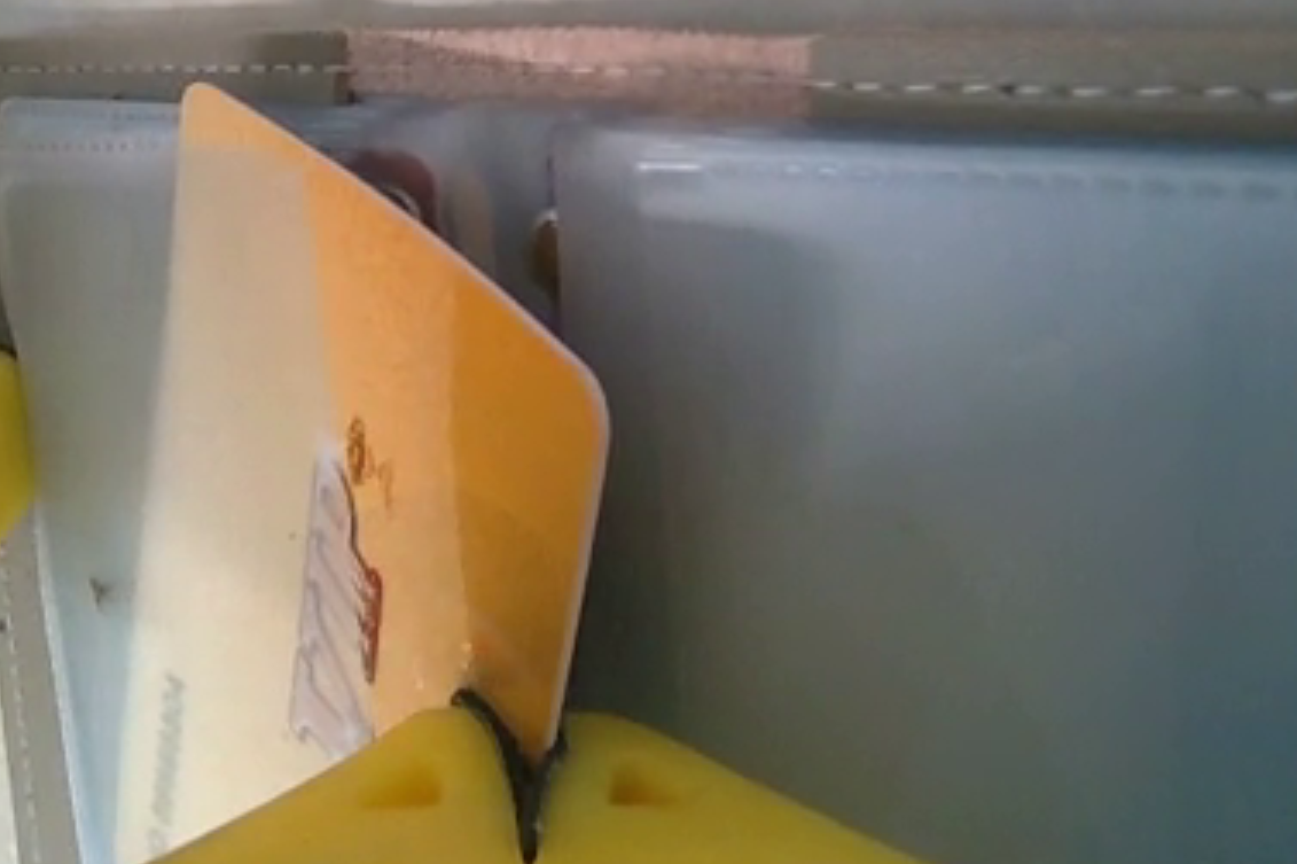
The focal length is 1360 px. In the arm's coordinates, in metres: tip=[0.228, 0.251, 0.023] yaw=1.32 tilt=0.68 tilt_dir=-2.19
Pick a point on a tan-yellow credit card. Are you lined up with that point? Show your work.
Tan-yellow credit card: pixel (356, 456)
Spot straight below the gripper: (653, 698)
Gap right in the picture ≈ -0.019 m
Gap up in the picture ≈ 0.019 m
Picture right, in the arm's axes = (cos(yaw), sin(yaw)) = (cos(1.32), sin(1.32)) = (0.248, 0.969)
Picture up, in the arm's axes = (-sin(yaw), cos(yaw)) = (-0.969, 0.248)
Move = gap right × picture right + gap up × picture up = -0.019 × (0.248, 0.969) + 0.019 × (-0.969, 0.248) = (-0.023, -0.014) m
New position = tip + move = (0.228, 0.251) + (-0.023, -0.014) = (0.205, 0.237) m
Length of the move = √((-0.023)² + (-0.014)²) = 0.027 m
Lined up (within 0.02 m)? 0.027 ≥ 0.02, so no
